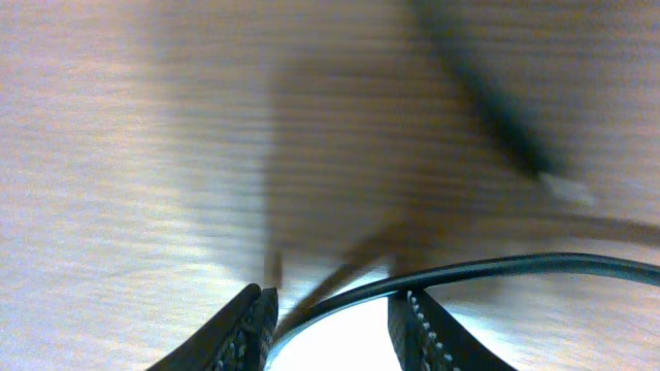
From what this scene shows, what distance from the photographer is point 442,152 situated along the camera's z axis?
3.31 inches

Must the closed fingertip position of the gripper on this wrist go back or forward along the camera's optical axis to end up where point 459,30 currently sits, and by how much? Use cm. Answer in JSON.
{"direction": "back", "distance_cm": 1.9}

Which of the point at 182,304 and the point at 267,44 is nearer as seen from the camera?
the point at 267,44

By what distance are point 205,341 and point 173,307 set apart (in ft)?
0.18

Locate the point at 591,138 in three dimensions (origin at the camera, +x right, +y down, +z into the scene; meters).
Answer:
(0.061, -0.011, 0.078)

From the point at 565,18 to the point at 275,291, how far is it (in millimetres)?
101

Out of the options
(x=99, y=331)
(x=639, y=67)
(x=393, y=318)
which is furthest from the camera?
(x=99, y=331)

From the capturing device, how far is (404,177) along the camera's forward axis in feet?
0.29

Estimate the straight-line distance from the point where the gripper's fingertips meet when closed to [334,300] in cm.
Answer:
0.4

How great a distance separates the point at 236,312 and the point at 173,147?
4.9cm

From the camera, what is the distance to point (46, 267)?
0.11m

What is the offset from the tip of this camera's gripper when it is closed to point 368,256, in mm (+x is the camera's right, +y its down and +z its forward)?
(11, -14, -1)

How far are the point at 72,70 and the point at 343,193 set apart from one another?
83 millimetres

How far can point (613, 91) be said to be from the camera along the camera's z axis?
7.5 cm

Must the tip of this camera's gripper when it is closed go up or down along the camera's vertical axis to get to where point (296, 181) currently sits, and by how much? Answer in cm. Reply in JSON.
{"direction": "up", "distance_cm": 3.5}

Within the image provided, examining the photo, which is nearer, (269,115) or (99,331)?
(269,115)

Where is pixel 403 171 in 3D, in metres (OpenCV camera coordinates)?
(0.019, -0.004, 0.087)

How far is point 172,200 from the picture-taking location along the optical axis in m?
0.10

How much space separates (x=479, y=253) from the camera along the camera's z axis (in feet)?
0.29

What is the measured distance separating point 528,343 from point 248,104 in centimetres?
10.2

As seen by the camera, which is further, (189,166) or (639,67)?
(189,166)

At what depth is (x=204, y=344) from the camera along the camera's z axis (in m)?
0.06

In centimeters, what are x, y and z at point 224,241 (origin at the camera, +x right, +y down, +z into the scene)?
(-3.2, 1.7, 10.0)

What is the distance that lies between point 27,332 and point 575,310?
0.18 m

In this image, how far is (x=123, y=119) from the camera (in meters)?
0.09

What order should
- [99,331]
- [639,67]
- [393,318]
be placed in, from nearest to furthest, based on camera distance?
[639,67]
[393,318]
[99,331]

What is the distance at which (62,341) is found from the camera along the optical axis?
0.395ft
